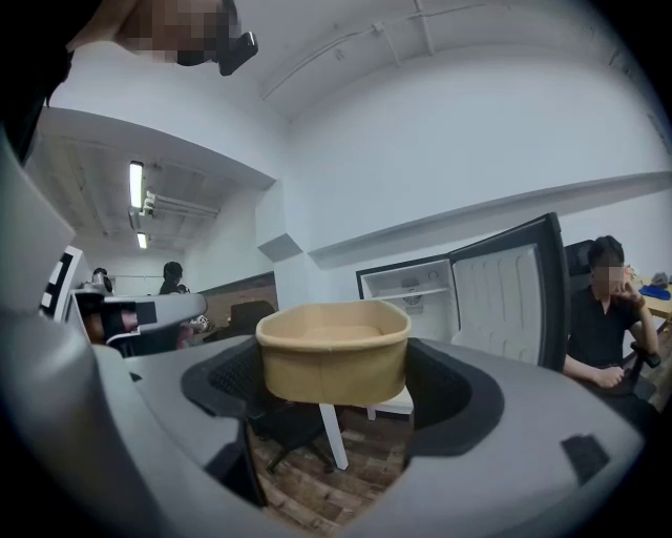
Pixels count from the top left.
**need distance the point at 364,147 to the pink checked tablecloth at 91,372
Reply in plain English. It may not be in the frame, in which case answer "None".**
None

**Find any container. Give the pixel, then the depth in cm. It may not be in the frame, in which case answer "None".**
332,361, 6.6 cm

